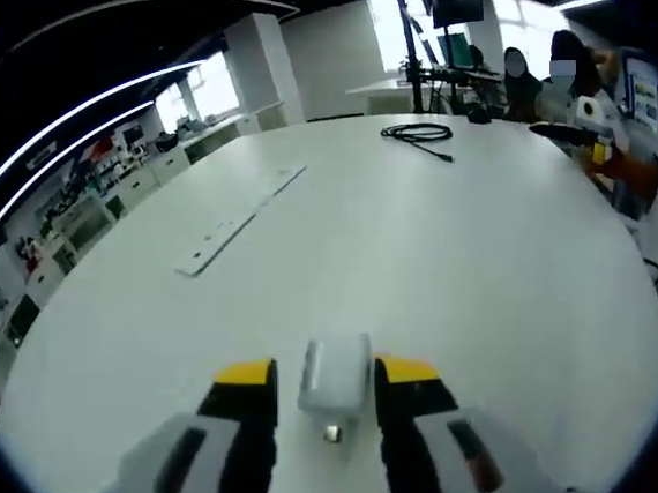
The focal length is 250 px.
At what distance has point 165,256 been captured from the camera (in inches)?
12.55

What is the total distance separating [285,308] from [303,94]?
5.744m

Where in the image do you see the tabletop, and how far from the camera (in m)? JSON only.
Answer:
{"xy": [433, 260], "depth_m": 0.207}

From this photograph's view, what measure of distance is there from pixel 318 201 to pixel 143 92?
7.281 metres

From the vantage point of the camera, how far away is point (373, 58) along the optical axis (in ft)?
11.989

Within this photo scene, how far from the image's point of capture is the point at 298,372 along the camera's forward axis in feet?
0.504

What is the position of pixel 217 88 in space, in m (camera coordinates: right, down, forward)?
(-2.599, -3.750, 4.408)

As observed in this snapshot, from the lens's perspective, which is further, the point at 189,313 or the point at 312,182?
the point at 312,182

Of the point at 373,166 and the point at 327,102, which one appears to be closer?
the point at 373,166

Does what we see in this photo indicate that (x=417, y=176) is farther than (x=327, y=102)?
No

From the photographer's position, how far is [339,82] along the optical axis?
4.254 meters

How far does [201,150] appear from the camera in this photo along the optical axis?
2.691 metres

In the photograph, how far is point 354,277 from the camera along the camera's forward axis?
21.3cm

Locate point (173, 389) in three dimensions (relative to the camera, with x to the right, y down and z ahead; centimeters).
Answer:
(-13.1, 12.2, 14.8)

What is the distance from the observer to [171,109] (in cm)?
503.9

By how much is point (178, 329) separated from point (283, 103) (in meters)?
4.398

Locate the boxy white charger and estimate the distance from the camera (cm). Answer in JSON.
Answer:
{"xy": [335, 373], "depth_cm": 11.3}

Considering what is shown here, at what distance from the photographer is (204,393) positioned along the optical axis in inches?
5.76

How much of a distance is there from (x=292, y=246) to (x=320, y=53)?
546.0cm
